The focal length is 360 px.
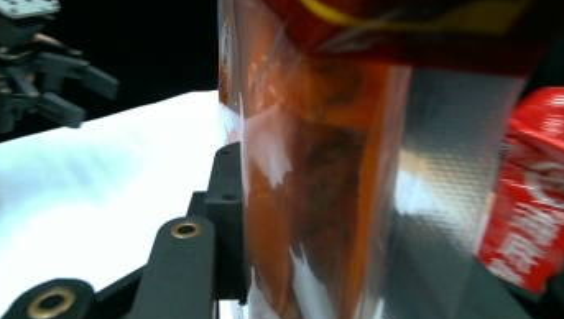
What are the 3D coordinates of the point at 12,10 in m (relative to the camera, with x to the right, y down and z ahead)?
(-0.256, -0.141, 0.313)

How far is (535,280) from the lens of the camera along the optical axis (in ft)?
0.676

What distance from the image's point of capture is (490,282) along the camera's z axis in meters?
0.066

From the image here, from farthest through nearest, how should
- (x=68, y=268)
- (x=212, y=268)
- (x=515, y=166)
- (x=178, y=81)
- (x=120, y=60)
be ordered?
1. (x=178, y=81)
2. (x=120, y=60)
3. (x=68, y=268)
4. (x=515, y=166)
5. (x=212, y=268)

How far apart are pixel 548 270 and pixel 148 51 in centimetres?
127.9

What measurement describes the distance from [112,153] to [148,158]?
0.056 metres

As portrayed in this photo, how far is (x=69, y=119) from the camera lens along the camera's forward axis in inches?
13.27

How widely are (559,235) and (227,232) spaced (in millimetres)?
189

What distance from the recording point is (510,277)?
217 mm

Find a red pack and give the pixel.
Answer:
(556,194)

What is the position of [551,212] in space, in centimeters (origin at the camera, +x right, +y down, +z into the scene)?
(13.8, 2.7, 19.5)

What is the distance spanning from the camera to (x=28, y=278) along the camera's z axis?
32.0 cm

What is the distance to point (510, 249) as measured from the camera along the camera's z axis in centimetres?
21.5

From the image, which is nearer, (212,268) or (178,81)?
(212,268)

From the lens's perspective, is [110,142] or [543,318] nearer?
[543,318]

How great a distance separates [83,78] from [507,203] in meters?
0.418

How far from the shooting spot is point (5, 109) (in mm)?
360

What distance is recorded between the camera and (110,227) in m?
0.379

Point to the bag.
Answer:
(334, 194)
